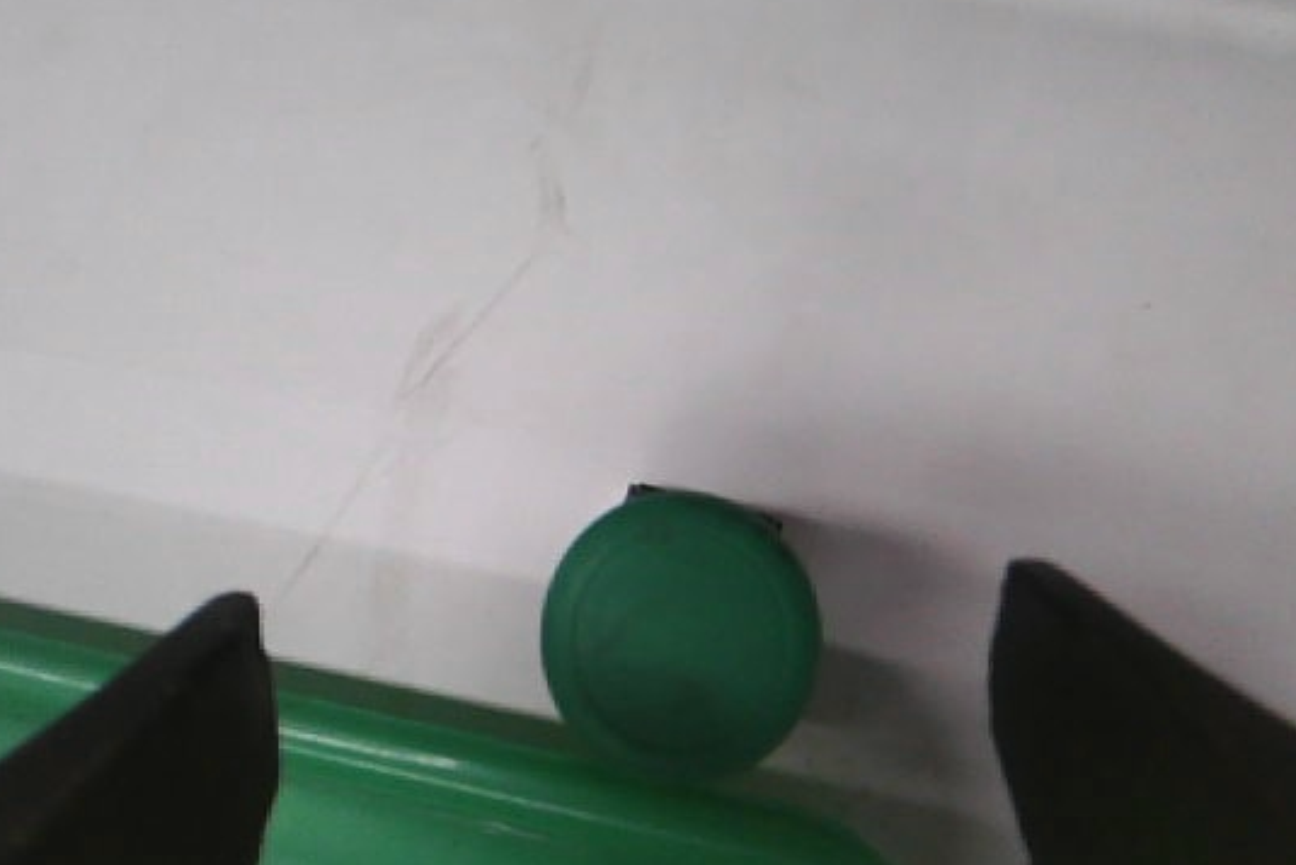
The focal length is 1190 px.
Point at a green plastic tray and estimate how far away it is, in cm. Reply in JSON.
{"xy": [429, 837], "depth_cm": 23.1}
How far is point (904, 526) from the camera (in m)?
0.237
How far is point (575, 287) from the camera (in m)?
0.248
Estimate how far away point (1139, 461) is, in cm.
23.7
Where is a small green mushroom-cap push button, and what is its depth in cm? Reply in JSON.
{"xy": [679, 619], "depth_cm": 16.3}
